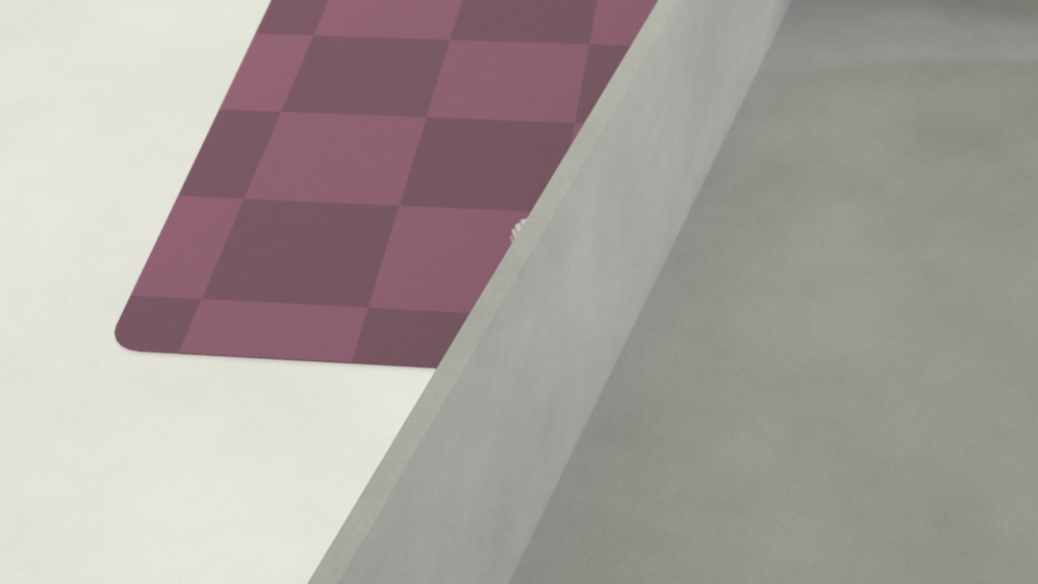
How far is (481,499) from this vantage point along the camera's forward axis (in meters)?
0.326

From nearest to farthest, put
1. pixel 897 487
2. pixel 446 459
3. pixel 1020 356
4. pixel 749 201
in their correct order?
pixel 446 459, pixel 897 487, pixel 1020 356, pixel 749 201

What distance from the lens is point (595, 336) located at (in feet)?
1.263

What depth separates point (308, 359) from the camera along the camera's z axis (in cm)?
41.7

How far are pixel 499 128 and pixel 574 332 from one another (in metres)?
0.139

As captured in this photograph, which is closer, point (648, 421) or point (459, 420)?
point (459, 420)

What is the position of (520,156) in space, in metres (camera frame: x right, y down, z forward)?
(0.001, -0.038, 0.481)

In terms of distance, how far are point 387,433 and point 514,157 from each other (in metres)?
0.114

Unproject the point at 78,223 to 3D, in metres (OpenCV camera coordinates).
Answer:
(-0.120, -0.019, 0.466)

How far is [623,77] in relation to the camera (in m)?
0.373

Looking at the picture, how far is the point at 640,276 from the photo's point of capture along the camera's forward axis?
0.415m

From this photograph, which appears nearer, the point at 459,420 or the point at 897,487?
the point at 459,420

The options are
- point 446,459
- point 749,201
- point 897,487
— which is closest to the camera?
point 446,459

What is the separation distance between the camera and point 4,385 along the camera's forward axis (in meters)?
0.415

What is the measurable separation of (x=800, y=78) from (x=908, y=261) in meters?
0.090

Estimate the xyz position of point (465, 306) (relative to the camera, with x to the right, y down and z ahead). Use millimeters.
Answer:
(-14, 4, 431)

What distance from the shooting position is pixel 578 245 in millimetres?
357

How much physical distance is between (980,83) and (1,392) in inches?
11.24

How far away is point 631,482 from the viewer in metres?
0.377

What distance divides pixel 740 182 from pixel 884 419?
97mm

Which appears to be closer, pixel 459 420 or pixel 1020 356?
pixel 459 420

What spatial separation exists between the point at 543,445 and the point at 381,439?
0.051 m

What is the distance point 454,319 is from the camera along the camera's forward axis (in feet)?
1.401
